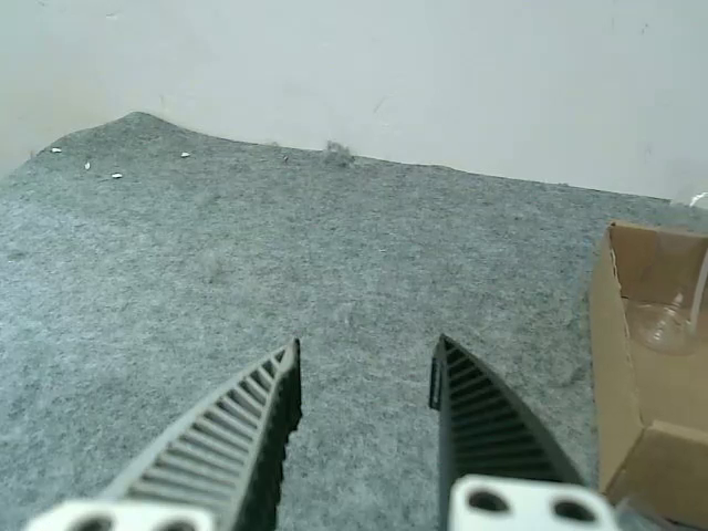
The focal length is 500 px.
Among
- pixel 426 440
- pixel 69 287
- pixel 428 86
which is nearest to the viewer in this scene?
pixel 426 440

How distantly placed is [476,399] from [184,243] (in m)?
0.357

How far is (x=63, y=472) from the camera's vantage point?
0.259 m

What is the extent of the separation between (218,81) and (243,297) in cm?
34.2

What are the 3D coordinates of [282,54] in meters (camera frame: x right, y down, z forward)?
(-0.076, -0.239, 0.548)

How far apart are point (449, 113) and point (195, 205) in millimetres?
277

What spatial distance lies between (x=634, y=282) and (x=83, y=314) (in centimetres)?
38.6

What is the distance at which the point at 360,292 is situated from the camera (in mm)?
368

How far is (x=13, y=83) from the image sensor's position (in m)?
0.671

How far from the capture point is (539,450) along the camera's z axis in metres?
0.087

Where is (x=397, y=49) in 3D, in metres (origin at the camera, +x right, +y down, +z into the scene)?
(0.046, -0.226, 0.504)

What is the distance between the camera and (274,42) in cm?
54.3

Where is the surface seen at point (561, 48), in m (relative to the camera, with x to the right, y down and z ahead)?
(0.190, -0.205, 0.455)

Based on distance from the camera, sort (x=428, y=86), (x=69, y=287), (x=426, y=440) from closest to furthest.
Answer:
(x=426, y=440) → (x=69, y=287) → (x=428, y=86)

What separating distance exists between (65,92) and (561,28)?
0.605m

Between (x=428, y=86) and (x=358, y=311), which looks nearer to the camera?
(x=358, y=311)

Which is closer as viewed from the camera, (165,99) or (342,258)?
(342,258)

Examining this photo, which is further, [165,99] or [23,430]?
[165,99]

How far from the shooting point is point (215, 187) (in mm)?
489

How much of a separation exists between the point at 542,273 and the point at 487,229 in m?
0.068

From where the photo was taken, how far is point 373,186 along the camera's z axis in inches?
19.56

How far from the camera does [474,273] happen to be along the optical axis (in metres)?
0.388

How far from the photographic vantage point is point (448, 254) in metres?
0.405
